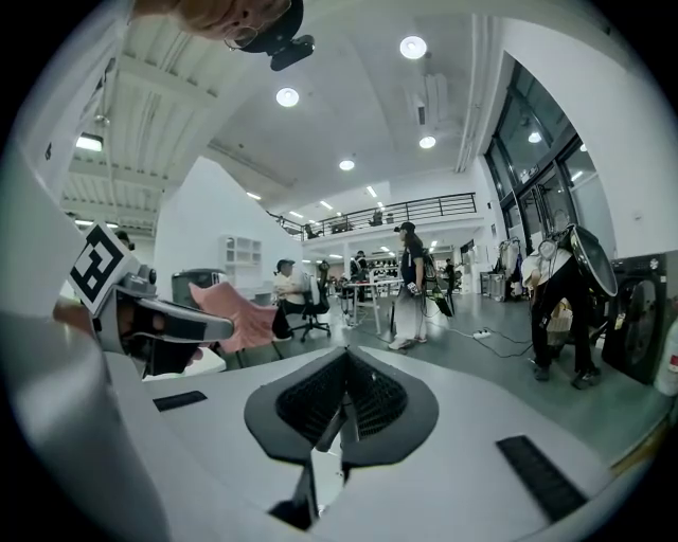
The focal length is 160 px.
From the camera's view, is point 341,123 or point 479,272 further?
point 479,272

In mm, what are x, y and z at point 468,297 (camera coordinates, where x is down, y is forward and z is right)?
(792, 3869, 3451)

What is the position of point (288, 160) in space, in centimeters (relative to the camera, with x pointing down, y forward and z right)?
(-420.9, 521.0, -223.6)

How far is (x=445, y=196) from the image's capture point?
4.84 m

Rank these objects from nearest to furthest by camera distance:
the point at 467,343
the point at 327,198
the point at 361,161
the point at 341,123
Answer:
the point at 467,343 → the point at 341,123 → the point at 361,161 → the point at 327,198

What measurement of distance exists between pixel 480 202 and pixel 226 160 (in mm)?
9150

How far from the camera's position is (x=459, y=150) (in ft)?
13.25

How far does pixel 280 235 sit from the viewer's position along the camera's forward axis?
14.546ft

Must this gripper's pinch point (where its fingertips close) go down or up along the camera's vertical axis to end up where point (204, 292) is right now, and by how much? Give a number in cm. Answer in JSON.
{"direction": "down", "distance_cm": 12.3}

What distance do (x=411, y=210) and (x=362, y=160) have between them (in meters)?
2.65

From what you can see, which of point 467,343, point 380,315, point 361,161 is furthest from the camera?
point 361,161

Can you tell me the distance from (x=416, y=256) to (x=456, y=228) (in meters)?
4.32

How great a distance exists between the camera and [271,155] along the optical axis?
15.760 ft

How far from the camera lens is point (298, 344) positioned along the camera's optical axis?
1.96 m

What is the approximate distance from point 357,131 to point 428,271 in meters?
5.06

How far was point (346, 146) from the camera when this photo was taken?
4.74 meters

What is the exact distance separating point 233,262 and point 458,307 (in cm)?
498.7

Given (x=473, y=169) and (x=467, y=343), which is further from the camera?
(x=473, y=169)

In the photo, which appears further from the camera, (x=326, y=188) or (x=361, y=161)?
(x=326, y=188)

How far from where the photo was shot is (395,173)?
5.75m

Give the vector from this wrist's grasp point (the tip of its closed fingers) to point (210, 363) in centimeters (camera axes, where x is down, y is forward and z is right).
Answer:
(39.1, 44.7, -64.1)

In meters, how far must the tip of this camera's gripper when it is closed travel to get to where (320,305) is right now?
2.23

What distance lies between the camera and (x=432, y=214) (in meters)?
5.14

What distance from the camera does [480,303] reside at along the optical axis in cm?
312.0

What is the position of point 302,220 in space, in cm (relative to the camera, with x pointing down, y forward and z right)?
(-261.2, 805.0, -235.4)

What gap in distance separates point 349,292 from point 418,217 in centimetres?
402.3

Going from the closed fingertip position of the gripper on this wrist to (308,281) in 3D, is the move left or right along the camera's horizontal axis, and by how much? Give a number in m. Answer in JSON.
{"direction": "left", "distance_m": 0.530}
